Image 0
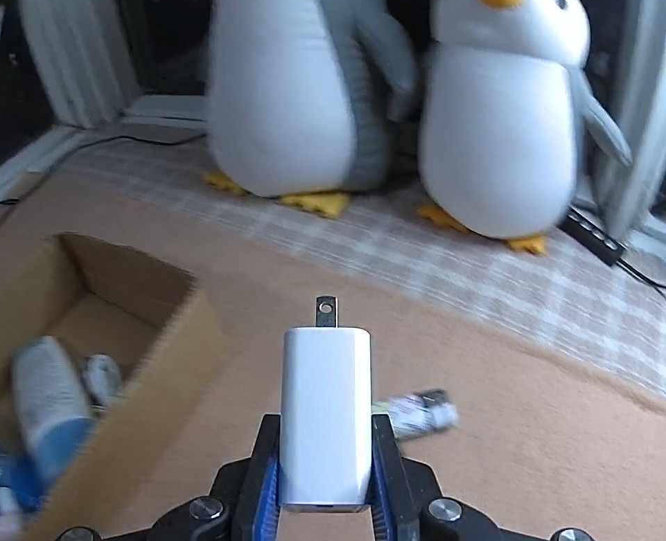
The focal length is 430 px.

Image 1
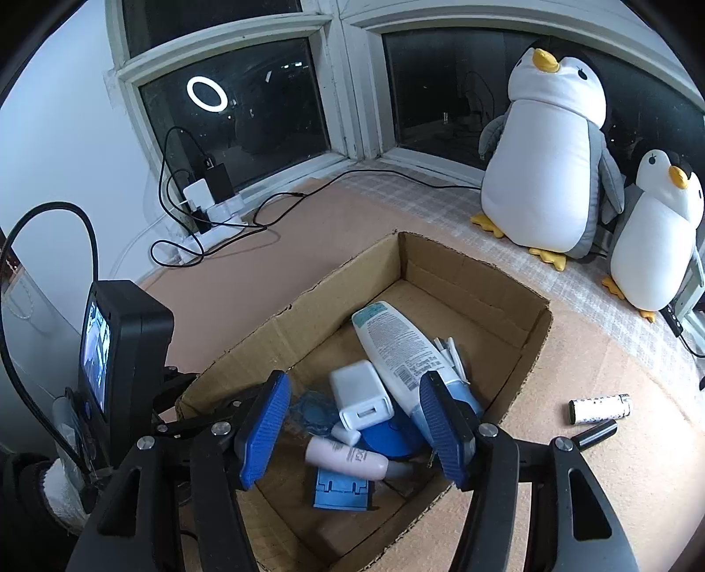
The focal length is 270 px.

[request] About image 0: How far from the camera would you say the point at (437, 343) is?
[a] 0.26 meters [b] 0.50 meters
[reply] a
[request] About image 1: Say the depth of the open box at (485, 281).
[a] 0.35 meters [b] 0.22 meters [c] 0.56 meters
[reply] b
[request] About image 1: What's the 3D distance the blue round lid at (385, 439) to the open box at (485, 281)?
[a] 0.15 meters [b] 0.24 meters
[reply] a
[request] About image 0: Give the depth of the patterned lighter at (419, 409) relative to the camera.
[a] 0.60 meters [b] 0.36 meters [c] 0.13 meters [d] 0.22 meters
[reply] d
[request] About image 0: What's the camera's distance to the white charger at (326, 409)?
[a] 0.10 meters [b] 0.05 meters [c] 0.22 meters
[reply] a
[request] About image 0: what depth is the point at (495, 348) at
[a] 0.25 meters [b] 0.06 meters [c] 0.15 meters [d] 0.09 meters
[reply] a
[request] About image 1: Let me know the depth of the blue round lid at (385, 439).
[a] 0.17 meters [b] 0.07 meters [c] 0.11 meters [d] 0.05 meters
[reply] a
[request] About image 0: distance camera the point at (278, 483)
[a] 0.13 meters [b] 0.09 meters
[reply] b
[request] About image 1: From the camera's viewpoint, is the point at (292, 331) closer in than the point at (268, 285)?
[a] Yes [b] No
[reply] a
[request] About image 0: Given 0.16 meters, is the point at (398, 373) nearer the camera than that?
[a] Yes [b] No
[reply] b
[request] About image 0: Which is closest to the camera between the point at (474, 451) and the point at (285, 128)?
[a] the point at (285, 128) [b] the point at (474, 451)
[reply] b
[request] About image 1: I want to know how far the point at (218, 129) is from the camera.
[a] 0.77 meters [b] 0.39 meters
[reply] b
